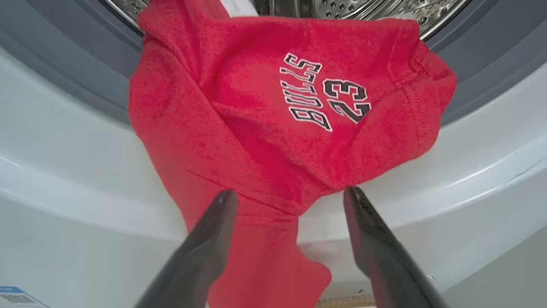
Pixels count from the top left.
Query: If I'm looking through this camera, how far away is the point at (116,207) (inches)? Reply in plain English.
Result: From where the picture was taken, the point at (116,207) is about 7.4 inches away.
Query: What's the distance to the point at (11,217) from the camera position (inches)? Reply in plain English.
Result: From where the picture was taken, the point at (11,217) is about 6.8 inches away.
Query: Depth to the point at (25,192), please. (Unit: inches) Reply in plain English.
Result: The depth of the point at (25,192) is 6.4 inches.
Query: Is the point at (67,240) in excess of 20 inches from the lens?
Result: no
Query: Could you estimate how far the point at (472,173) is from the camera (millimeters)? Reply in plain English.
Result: Relative to the camera, the point at (472,173) sits at a depth of 188 millimeters.
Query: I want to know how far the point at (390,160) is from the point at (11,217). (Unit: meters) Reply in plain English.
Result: A straight line from the point at (390,160) to the point at (11,217) would be 0.227 meters long.
